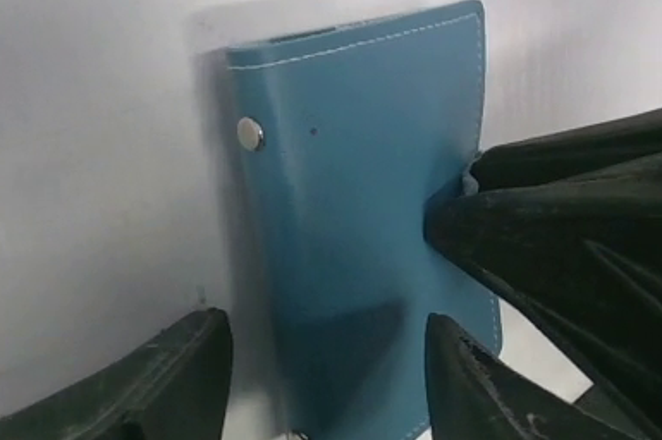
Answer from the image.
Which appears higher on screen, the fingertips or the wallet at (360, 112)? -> the wallet at (360, 112)
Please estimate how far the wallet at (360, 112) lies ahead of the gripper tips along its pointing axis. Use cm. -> 3.1 centimetres
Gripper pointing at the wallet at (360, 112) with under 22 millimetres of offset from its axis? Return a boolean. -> false
